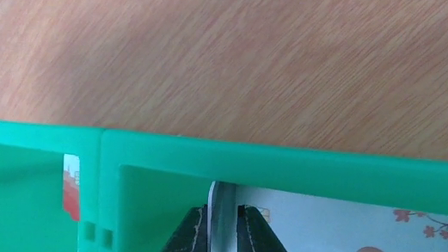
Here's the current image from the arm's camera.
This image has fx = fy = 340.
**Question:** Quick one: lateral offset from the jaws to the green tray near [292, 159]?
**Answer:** Right by 1.6cm.

